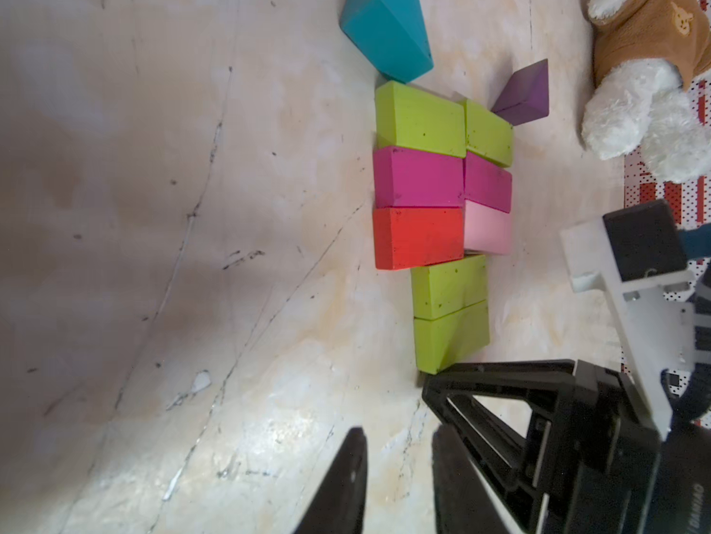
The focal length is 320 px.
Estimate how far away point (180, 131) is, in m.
0.111
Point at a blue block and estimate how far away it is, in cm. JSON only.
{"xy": [382, 22], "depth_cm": 14.4}
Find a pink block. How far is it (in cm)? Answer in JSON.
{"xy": [417, 178], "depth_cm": 17.2}
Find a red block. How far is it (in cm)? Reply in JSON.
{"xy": [417, 234], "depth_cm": 17.2}
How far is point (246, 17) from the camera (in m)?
0.125
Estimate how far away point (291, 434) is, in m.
0.142
